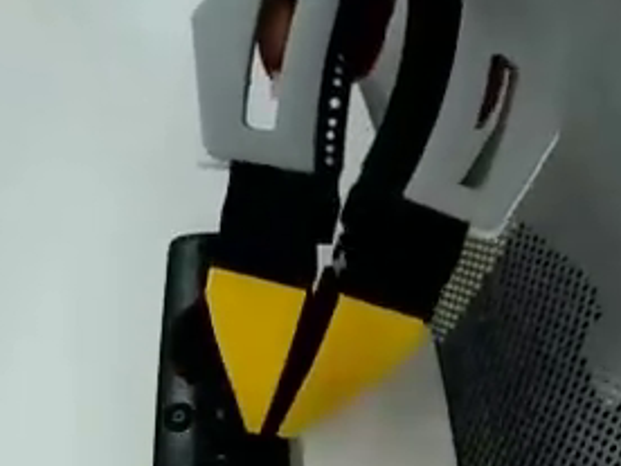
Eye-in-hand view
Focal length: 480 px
depth diff the spot at pixel x=113, y=136 - the spot at pixel x=217, y=57 (inches): 5.1
the spot at pixel x=48, y=262 z distance from camera (inches): 6.5
distance camera to the spot at pixel x=167, y=214 (inches): 7.3
lens-to-spot at pixel x=97, y=21 distance (inches): 12.1
Euclidean distance the spot at pixel x=97, y=21 to the spot at pixel x=113, y=136 (inches): 6.2
the spot at pixel x=127, y=142 depth from viewpoint (inches): 8.4
depth at the spot at pixel x=302, y=106 (inches): 3.6
